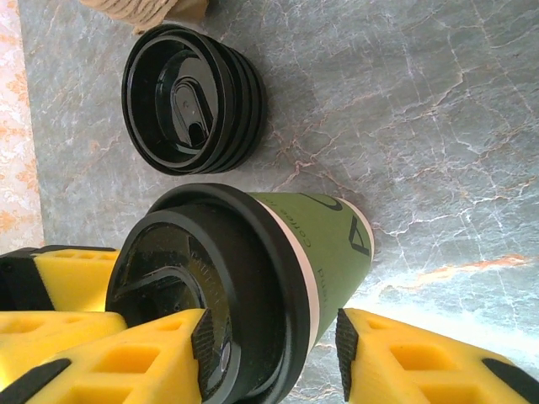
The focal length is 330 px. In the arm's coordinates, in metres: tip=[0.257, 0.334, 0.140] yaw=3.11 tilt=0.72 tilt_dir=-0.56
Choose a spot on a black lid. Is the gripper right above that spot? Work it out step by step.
Black lid: at (211, 286)
Where the gripper would land: (295, 308)
Offset right in the picture ≈ -0.029 m
Offset up in the picture ≈ 0.003 m
Picture right, in the arm's axes = (cos(yaw), sin(yaw)) = (cos(3.11), sin(3.11)) = (-1.000, 0.032)
Picture up, in the arm's axes = (-sin(yaw), cos(yaw)) = (-0.032, -1.000)
Move = offset right · picture right + offset up · picture up = -0.029 · (-1.000, 0.032) + 0.003 · (-0.032, -1.000) = (0.029, -0.004) m
New position = tip + move = (0.257, 0.334) + (0.029, -0.004) = (0.286, 0.330) m
Distance to move = √(0.029² + (-0.004)²) = 0.029 m
Lined up (within 0.02 m)? 0.029 ≥ 0.02, so no
